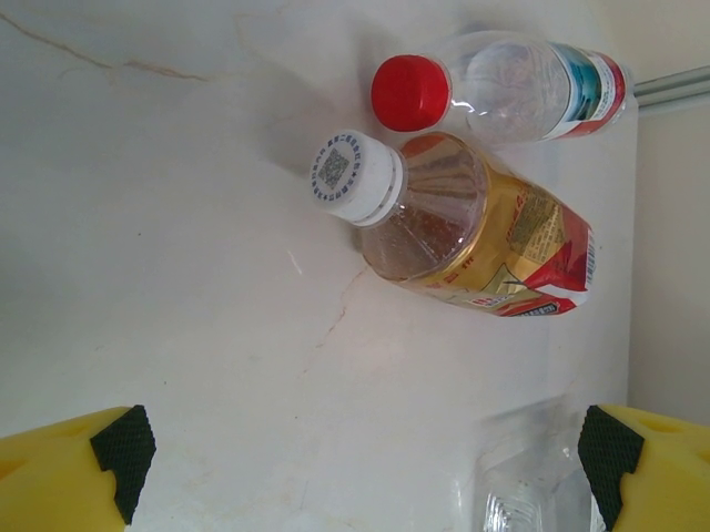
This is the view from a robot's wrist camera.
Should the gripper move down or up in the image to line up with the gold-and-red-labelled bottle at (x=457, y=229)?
Up.
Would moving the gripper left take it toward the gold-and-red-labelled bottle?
No.
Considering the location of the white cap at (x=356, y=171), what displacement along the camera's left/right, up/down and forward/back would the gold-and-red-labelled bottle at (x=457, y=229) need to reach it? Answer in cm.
Left by 3.7 cm, up by 1.7 cm, back by 2.1 cm.
